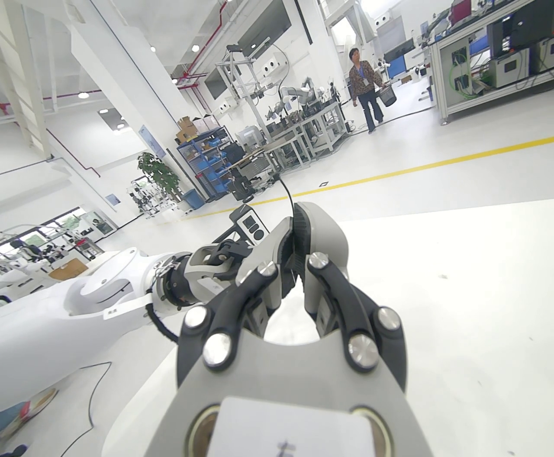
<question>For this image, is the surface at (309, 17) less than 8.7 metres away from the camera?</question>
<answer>yes</answer>
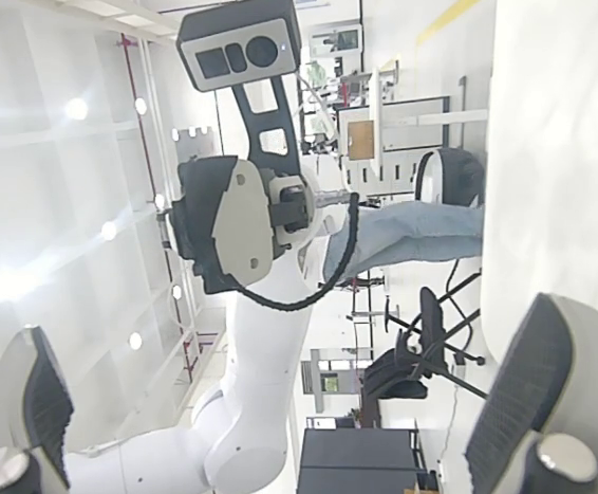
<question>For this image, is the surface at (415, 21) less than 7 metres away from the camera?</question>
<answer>yes</answer>
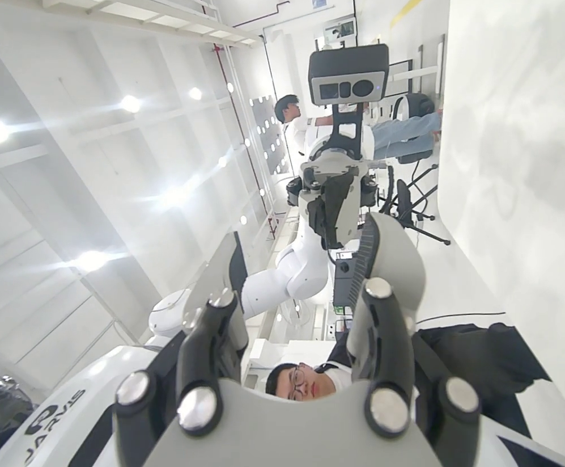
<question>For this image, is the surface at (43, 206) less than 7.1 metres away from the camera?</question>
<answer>yes</answer>
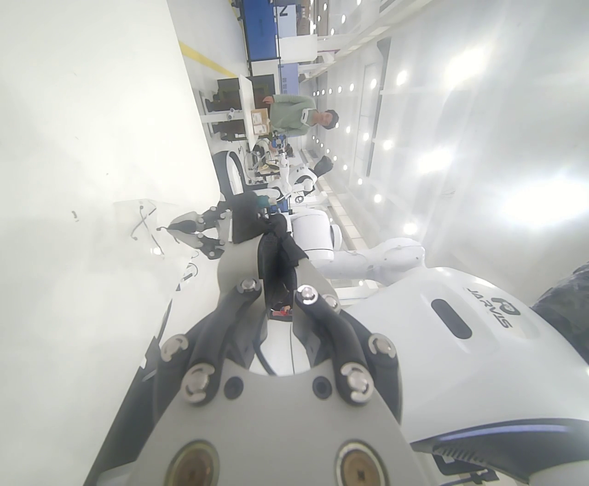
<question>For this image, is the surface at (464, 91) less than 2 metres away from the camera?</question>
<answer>no</answer>
